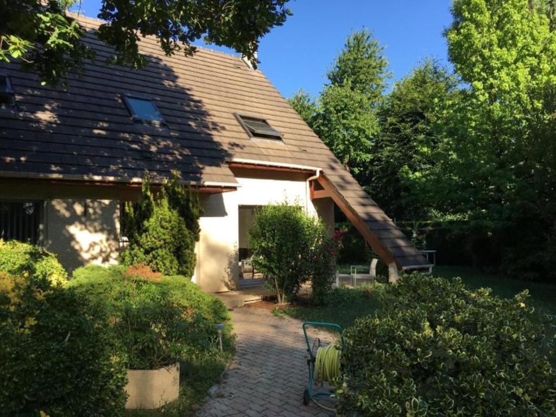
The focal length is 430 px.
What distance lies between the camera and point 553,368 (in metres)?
3.44

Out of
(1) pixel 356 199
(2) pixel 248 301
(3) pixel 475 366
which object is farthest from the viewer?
(1) pixel 356 199

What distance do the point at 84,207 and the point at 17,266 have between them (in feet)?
10.3

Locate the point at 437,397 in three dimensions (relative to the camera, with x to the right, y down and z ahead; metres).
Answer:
(1.16, 1.38, 3.12)

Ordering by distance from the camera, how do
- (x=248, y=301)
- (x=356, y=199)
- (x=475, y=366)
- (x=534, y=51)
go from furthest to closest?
(x=534, y=51)
(x=356, y=199)
(x=248, y=301)
(x=475, y=366)

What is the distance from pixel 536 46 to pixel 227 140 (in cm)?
1420

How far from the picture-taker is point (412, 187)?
61.4ft

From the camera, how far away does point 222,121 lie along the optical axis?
43.0 feet

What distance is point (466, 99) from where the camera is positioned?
17.7 m

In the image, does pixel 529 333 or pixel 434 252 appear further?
pixel 434 252

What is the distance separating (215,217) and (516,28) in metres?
15.4

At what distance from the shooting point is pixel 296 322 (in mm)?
8883

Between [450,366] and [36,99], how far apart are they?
34.0 ft

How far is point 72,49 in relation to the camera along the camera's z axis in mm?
6434

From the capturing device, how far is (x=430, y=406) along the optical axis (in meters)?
3.10

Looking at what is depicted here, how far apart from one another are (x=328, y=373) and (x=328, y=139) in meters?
26.2

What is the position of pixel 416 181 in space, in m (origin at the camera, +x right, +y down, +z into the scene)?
(5.80, -1.13, 17.98)

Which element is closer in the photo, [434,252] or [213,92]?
[213,92]

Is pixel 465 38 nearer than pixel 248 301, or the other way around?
pixel 248 301

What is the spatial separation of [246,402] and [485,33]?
1940 cm

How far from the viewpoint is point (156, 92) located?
1268 cm

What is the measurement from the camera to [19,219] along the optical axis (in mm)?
9141

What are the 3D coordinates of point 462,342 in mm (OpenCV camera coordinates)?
(1413, 1027, 3275)
